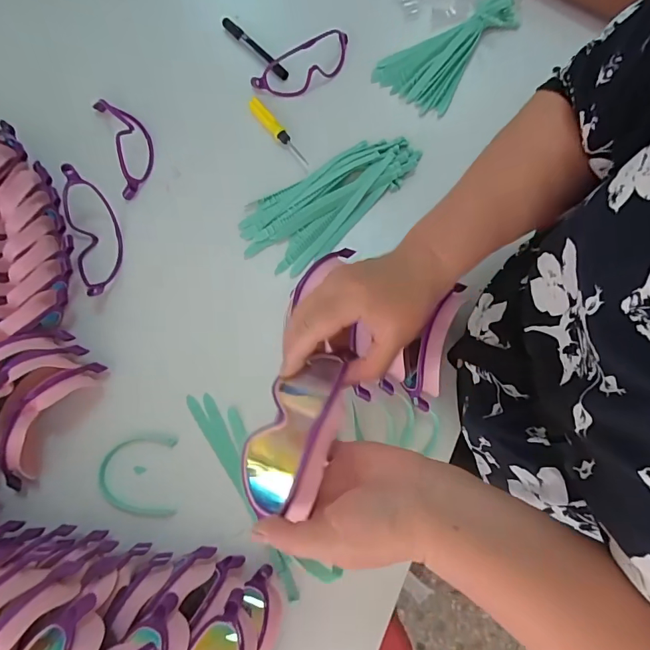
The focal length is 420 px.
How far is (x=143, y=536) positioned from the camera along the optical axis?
0.453 meters

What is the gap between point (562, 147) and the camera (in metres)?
0.325

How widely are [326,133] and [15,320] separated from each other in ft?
1.693

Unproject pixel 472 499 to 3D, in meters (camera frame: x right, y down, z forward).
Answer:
(0.091, 0.108, 0.258)

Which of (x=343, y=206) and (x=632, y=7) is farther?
(x=343, y=206)

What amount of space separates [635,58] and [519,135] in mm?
104

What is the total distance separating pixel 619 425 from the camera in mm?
215

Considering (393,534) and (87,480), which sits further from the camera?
(87,480)

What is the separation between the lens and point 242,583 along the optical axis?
1.405ft

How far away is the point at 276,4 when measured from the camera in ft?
2.430

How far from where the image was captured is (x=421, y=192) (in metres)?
0.744

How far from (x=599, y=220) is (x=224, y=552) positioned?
45.4cm

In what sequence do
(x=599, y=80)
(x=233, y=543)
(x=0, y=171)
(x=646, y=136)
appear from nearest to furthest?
(x=646, y=136), (x=599, y=80), (x=233, y=543), (x=0, y=171)

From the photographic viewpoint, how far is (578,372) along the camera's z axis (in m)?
0.270

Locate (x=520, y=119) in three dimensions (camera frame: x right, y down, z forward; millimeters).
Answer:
(165, -172, 351)

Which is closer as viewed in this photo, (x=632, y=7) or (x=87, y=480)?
(x=632, y=7)

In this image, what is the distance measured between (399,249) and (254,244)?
0.828ft

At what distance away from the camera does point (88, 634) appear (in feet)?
1.182

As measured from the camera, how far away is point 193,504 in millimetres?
474

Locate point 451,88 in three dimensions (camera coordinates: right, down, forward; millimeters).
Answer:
(180, -337, 593)

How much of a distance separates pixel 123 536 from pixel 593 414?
0.466 m

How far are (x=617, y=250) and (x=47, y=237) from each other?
22.48 inches

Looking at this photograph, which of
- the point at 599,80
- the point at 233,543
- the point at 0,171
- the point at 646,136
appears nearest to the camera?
the point at 646,136
